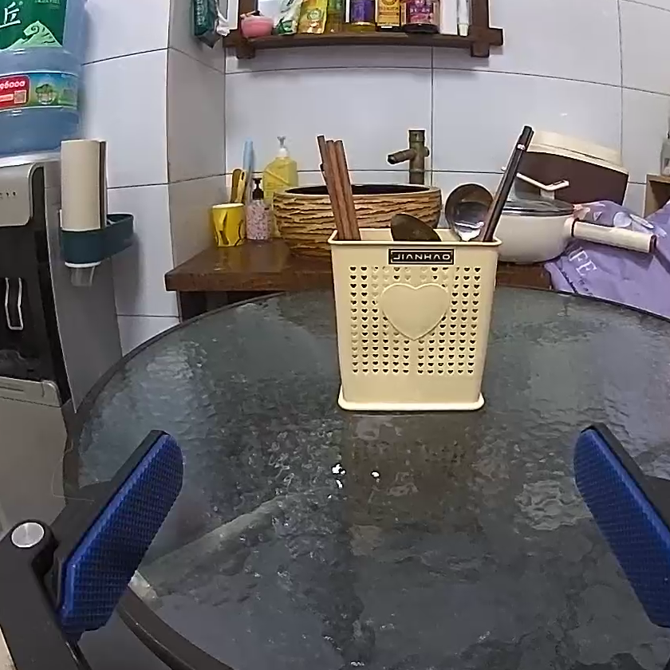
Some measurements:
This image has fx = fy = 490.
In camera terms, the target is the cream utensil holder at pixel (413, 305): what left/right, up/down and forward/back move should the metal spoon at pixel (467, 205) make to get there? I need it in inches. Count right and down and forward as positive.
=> -2.0, 3.6, -1.2
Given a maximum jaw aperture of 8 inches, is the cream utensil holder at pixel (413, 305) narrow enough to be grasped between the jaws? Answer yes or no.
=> Yes.
